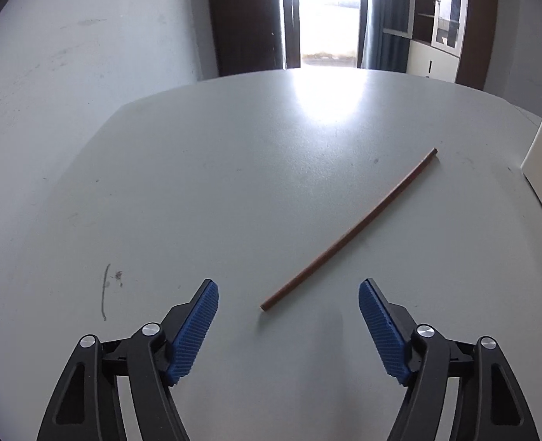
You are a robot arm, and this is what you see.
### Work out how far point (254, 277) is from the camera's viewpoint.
~16 centimetres

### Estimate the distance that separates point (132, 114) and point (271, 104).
~31 centimetres

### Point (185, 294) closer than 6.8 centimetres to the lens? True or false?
False

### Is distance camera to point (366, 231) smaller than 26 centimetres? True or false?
True

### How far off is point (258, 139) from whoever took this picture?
~27 centimetres

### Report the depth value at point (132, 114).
~41 centimetres

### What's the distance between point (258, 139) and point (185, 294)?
~19 centimetres

